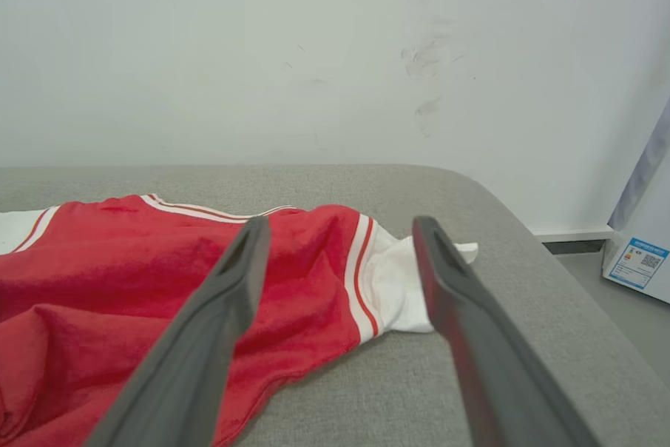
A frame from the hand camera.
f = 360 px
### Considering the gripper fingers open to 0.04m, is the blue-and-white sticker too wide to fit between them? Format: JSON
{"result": true}

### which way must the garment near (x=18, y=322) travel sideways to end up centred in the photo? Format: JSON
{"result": "right"}

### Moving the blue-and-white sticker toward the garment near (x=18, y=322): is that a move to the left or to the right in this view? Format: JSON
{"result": "left"}

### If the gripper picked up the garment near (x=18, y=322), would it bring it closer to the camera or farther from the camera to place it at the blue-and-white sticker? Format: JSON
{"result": "farther"}

